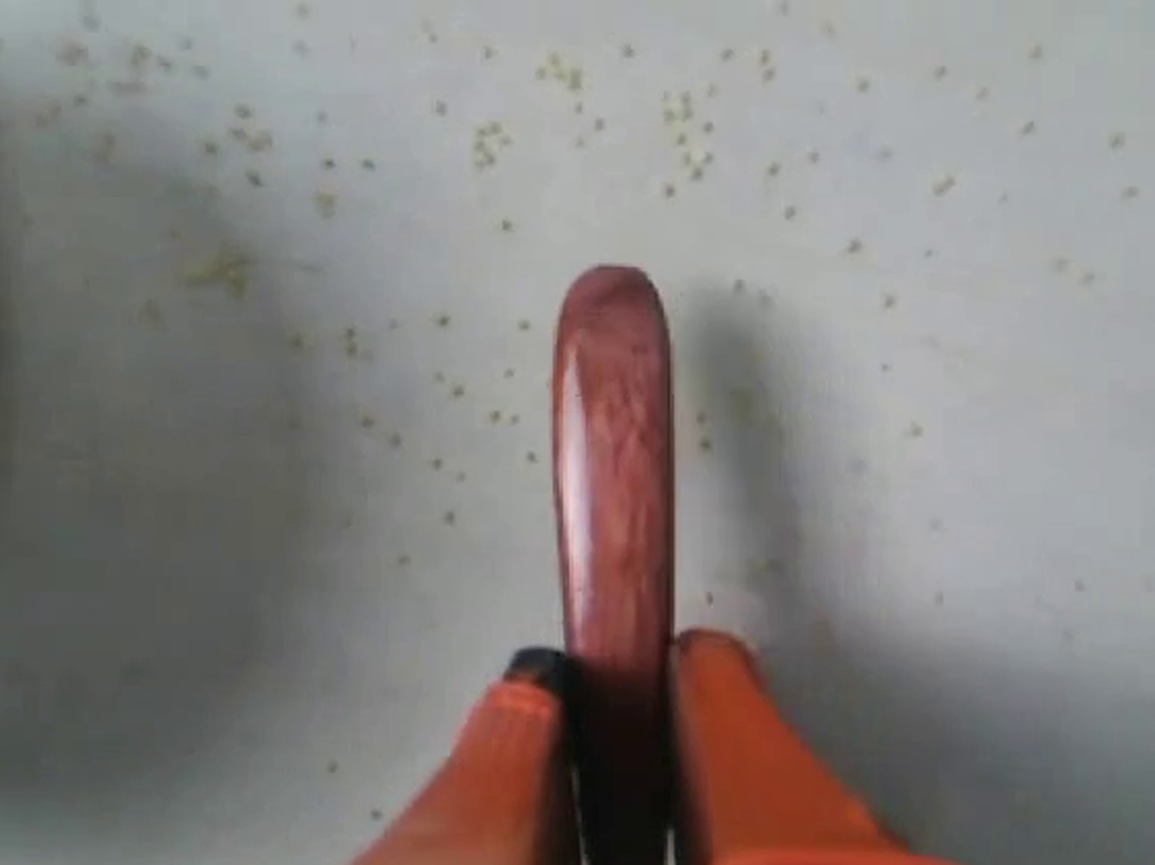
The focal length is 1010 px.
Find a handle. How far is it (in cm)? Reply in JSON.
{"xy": [611, 401], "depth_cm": 10.2}
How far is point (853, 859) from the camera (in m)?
0.073
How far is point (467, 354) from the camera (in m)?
0.140
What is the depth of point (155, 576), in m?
0.149
